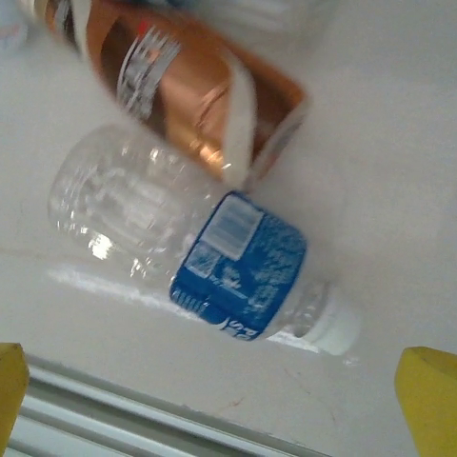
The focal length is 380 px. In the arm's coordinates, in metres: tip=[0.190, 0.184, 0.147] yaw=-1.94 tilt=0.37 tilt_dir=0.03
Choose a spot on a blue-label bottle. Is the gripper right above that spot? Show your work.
Blue-label bottle: pixel (236, 267)
Where the gripper would land: (234, 286)
Offset right in the picture ≈ 0.001 m
Offset up in the picture ≈ 0.008 m
Picture right, in the arm's axes = (cos(yaw), sin(yaw)) = (cos(-1.94), sin(-1.94)) = (-0.361, -0.933)
Picture up, in the arm's axes = (-sin(yaw), cos(yaw)) = (0.933, -0.361)
Move = offset right × picture right + offset up × picture up = 0.001 × (-0.361, -0.933) + 0.008 × (0.933, -0.361) = (0.007, -0.004) m
Goal = tip + move = (0.190, 0.184) + (0.007, -0.004) = (0.197, 0.180) m
Length of the move = √(0.007² + (-0.004)²) = 0.008 m
Lined up (within 0.02 m)? 0.008 < 0.02, so yes
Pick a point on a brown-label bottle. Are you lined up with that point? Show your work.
Brown-label bottle: pixel (180, 90)
Where the gripper would land: (234, 286)
Offset right in the picture ≈ -0.024 m
Offset up in the picture ≈ 0.083 m
Picture right, in the arm's axes = (cos(yaw), sin(yaw)) = (cos(-1.94), sin(-1.94)) = (-0.361, -0.933)
Picture up, in the arm's axes = (-sin(yaw), cos(yaw)) = (0.933, -0.361)
Move = offset right × picture right + offset up × picture up = -0.024 × (-0.361, -0.933) + 0.083 × (0.933, -0.361) = (0.086, -0.008) m
Goal = tip + move = (0.190, 0.184) + (0.086, -0.008) = (0.276, 0.176) m
Length of the move = √(0.086² + (-0.008)²) = 0.086 m
Lined up (within 0.02 m)? 0.086 ≥ 0.02, so no
